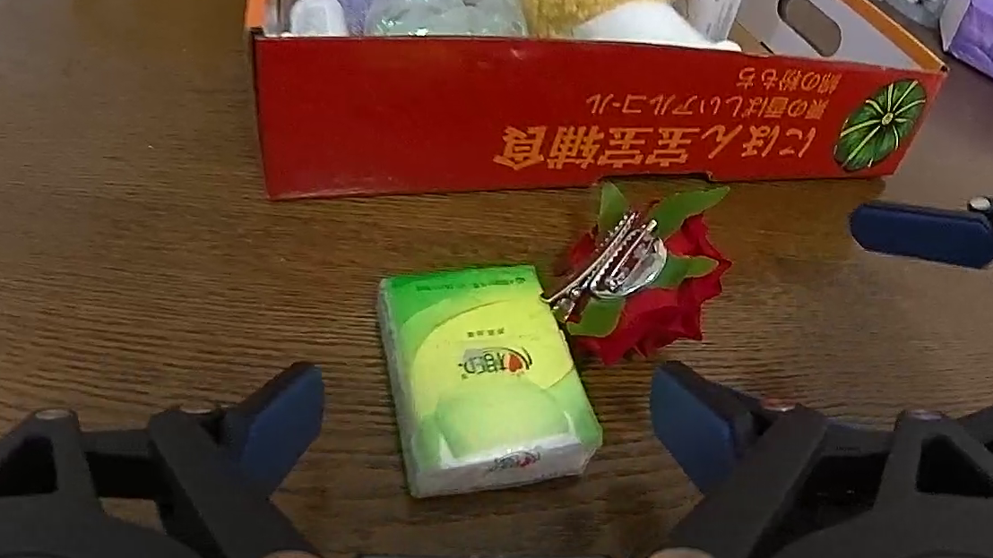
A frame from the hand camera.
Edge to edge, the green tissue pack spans 5.1 cm.
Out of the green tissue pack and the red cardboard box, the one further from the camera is the red cardboard box.
